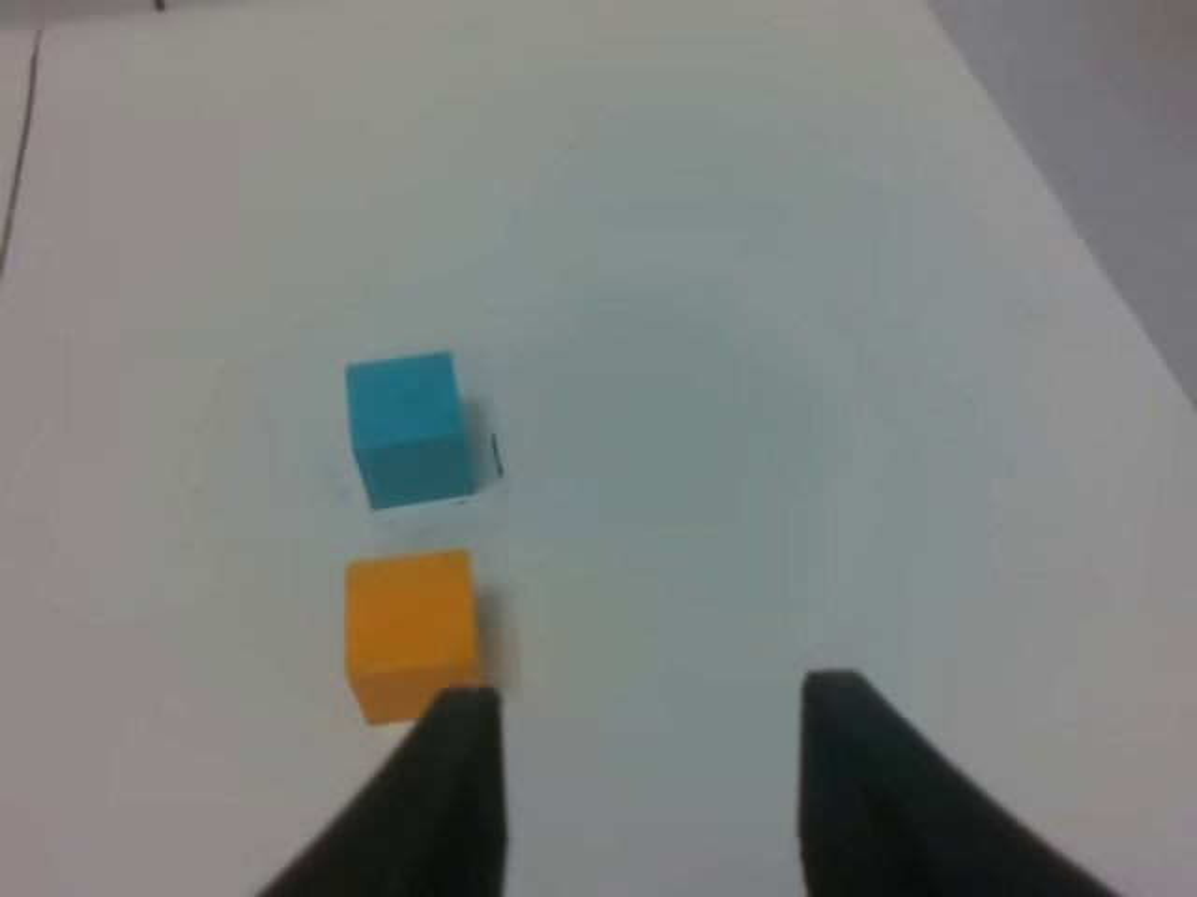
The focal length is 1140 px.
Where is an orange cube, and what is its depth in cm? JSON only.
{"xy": [408, 606], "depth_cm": 36.5}
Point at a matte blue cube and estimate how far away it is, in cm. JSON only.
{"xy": [408, 438], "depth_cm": 40.4}
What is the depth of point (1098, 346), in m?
0.485
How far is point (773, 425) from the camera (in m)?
0.459
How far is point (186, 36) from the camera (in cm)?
63.8
